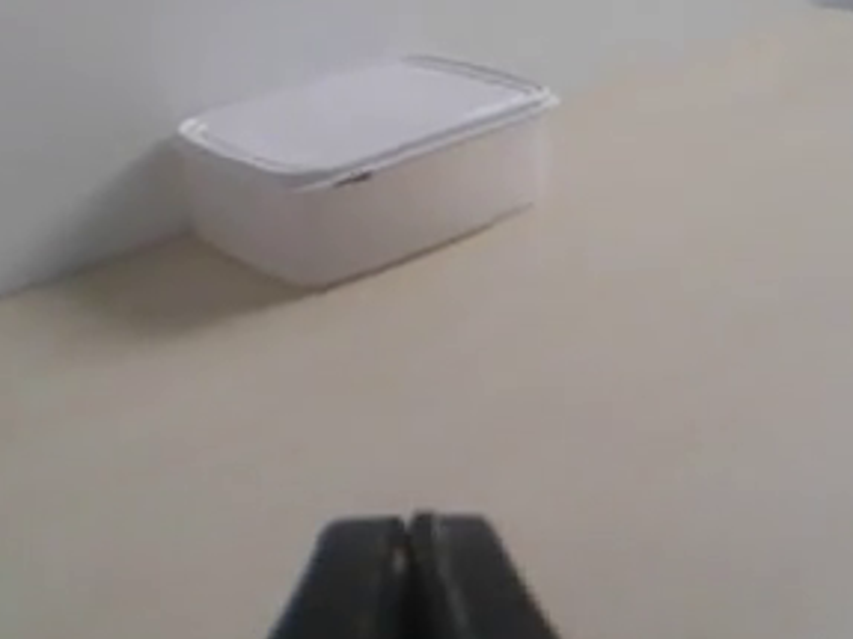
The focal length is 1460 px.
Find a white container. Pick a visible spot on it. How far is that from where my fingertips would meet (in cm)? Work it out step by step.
Where the fingertips would meet: at (413, 624), depth ≈ 12.0 cm
White container: at (361, 167), depth ≈ 71.8 cm
Forward = object depth - fingertip depth = 71.8 - 12.0 = 59.8 cm
Right of the fingertips ≈ -1.7 cm
Down from the fingertips ≈ -6.5 cm
Total distance = √(forward² + right² + down²) = √(59.8² + (-1.7)² + (-6.5)²) = 60.2 cm
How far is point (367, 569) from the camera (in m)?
0.103
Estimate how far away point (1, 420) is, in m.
0.630
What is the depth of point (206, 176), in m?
0.765
